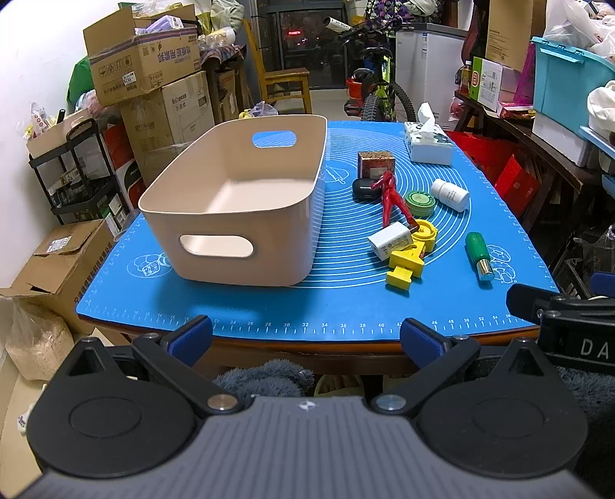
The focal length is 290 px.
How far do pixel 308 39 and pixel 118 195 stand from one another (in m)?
2.75

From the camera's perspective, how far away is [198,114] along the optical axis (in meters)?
1.14

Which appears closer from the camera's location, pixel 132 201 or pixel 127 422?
pixel 127 422

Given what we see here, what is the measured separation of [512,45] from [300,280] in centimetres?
122.5

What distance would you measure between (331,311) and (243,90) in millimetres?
2018

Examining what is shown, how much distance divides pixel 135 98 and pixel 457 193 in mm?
1140

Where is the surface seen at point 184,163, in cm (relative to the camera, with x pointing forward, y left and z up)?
(37.6, 18.0, 12.7)

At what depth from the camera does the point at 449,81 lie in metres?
1.26

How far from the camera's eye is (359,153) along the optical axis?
46.8 centimetres

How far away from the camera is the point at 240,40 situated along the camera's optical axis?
5.169 feet

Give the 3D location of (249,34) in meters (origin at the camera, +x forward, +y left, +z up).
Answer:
(1.564, 0.416, 1.523)

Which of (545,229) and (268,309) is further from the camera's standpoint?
(545,229)

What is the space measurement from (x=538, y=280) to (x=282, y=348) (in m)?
0.35

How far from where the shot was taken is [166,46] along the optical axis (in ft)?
2.61

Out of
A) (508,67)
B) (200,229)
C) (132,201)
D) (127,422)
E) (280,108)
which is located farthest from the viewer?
(280,108)

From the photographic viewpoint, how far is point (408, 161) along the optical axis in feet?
1.84

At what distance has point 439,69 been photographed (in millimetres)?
1232

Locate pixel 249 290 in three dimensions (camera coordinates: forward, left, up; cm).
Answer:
(33.1, 7.0, -4.6)

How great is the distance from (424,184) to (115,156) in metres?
1.18

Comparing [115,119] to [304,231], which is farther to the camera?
[115,119]

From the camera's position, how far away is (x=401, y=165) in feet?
1.78

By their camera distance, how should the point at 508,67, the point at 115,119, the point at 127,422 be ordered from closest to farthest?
the point at 127,422, the point at 508,67, the point at 115,119

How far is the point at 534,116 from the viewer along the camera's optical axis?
733 mm
